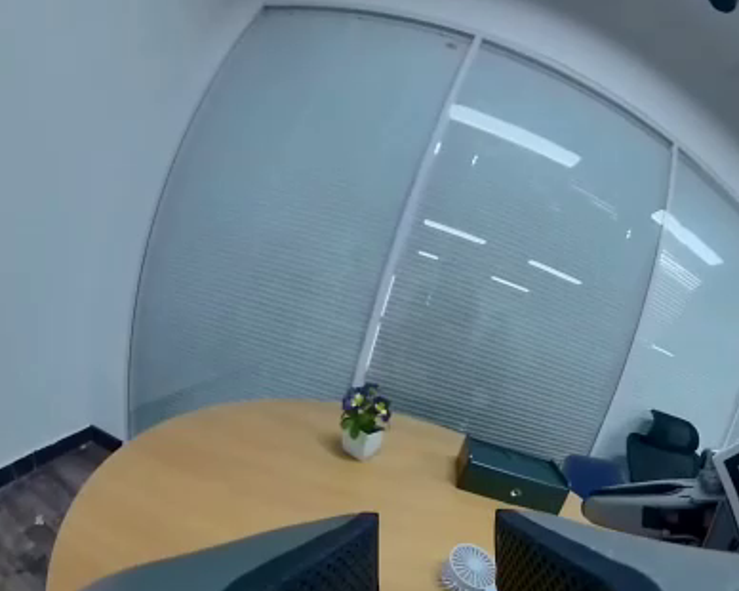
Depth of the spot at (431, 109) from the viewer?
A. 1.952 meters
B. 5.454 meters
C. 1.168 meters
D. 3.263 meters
C
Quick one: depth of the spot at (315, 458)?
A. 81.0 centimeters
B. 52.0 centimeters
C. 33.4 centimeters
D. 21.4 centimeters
B
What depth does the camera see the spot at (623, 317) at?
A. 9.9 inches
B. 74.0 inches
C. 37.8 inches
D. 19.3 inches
C
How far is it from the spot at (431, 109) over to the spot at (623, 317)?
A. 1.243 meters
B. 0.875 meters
A
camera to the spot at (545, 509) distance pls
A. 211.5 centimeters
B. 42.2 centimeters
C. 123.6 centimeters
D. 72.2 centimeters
B
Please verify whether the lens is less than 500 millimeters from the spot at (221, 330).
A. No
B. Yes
A
